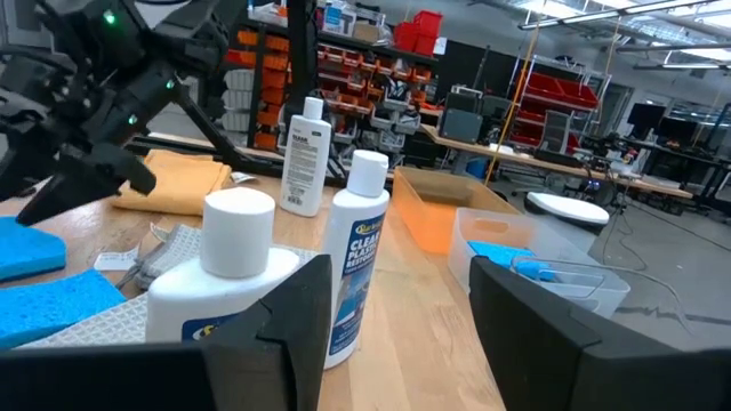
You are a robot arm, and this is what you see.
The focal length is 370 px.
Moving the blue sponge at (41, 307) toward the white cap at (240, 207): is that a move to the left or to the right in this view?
right
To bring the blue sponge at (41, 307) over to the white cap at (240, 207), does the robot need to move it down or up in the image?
up
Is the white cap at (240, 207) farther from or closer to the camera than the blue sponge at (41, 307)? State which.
closer
